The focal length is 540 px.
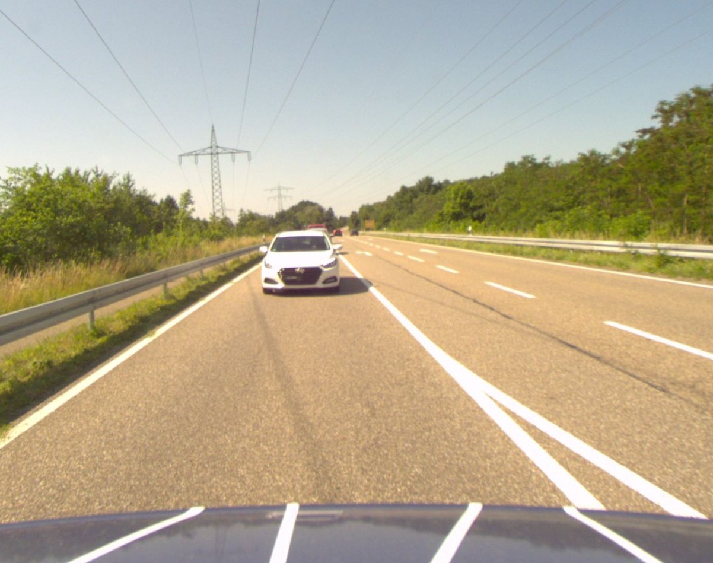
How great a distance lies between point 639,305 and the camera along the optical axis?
10782 millimetres

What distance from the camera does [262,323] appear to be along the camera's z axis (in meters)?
9.38

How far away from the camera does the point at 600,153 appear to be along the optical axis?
115 feet

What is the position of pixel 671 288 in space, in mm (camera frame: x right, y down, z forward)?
(6931, 75, 13157)

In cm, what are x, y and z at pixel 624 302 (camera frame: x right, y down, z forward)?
(505, 35, 1120)

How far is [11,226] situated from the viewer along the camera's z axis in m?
16.5

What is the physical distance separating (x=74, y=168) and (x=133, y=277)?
29.9m

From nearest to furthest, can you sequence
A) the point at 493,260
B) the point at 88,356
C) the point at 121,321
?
the point at 88,356 < the point at 121,321 < the point at 493,260

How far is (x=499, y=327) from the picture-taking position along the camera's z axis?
8873 mm

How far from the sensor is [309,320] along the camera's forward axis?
9.80 meters

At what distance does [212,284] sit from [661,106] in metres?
26.1

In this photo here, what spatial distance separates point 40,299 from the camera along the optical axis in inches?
459

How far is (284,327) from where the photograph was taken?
9.13 metres

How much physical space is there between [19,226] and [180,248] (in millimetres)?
11312

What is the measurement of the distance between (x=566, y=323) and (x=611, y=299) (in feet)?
9.70

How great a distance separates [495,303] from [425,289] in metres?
2.86

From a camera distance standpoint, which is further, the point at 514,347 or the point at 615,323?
the point at 615,323

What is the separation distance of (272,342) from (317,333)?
0.92 m

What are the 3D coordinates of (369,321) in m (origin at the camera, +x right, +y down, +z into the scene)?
(0.15, 0.68, 9.84)

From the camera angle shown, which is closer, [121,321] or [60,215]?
[121,321]

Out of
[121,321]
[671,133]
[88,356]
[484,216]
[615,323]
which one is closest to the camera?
[88,356]

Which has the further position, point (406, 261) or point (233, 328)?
point (406, 261)

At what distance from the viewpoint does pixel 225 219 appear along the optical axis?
64218 mm
